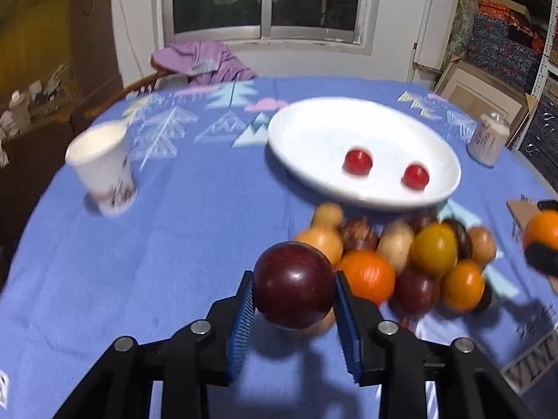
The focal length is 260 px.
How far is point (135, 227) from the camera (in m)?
0.231
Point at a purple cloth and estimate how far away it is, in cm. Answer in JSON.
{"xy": [209, 62], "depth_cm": 87.6}
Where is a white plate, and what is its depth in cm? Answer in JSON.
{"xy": [312, 135], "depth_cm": 35.7}
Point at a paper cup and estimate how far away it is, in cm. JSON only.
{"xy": [98, 154], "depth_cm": 18.6}
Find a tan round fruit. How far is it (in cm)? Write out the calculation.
Location: (329, 215)
Opposite edges: (314, 212), (343, 217)
Span in the image = √((343 - 314)² + (217 - 212)²) = 29 px
Actual span ≈ 2.7 cm
Depth = focal length · actual span / span in the image = 260 · 2.7 / 29 = 24.2 cm
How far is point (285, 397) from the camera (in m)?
0.141
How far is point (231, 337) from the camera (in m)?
0.076
